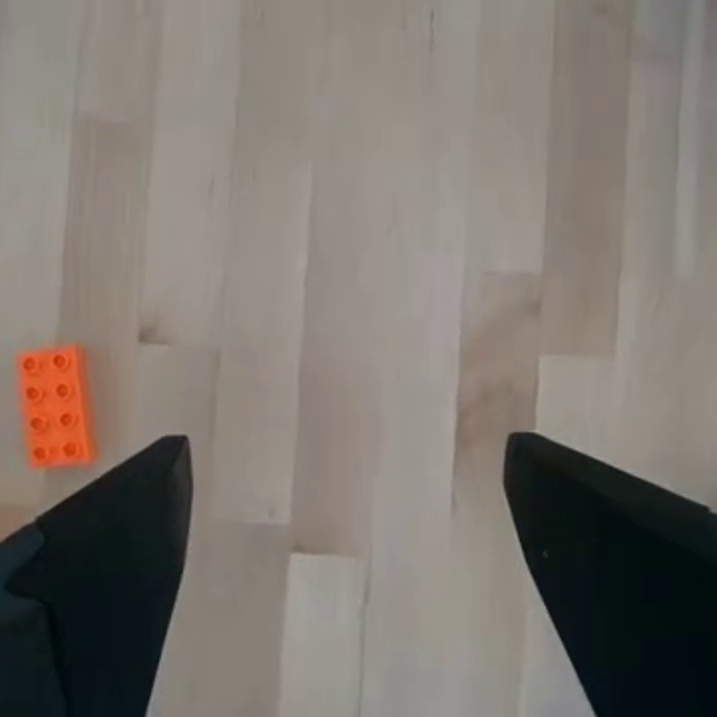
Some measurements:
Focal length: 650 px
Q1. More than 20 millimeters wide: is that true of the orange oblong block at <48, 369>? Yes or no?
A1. Yes.

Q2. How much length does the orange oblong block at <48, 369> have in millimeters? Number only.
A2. 63

